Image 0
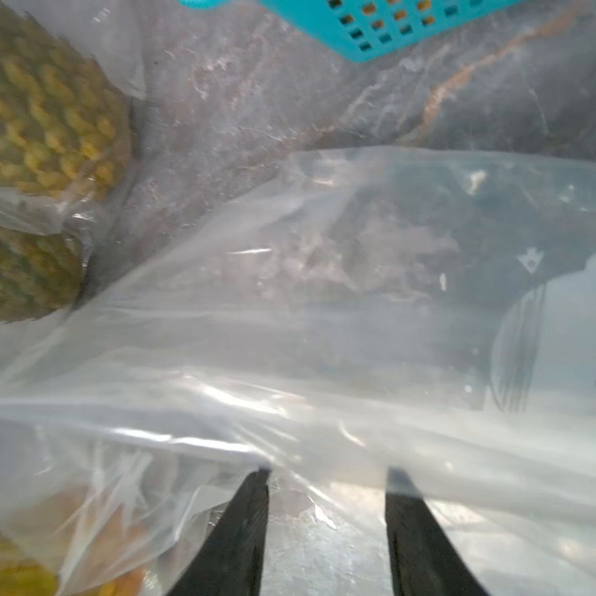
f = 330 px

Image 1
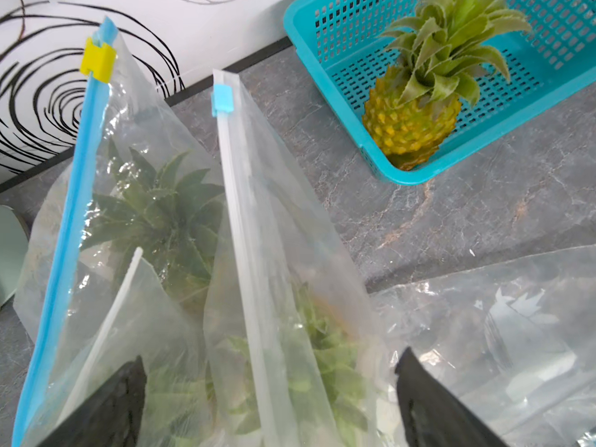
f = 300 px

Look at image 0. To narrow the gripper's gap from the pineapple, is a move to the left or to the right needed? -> Left.
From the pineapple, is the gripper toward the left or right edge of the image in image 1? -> Left.
